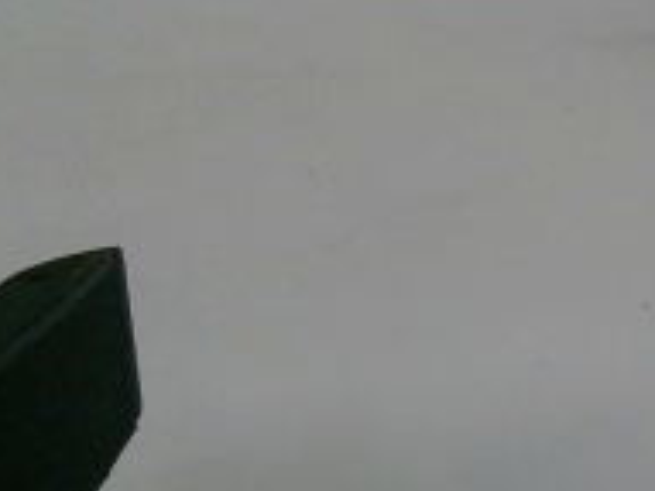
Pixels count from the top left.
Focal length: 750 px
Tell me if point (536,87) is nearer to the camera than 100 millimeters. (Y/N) N
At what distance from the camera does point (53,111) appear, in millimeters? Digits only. 281
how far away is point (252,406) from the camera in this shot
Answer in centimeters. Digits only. 20.0
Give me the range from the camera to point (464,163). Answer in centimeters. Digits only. 28.0
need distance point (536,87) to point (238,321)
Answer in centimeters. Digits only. 18.0
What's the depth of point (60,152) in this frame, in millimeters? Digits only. 266
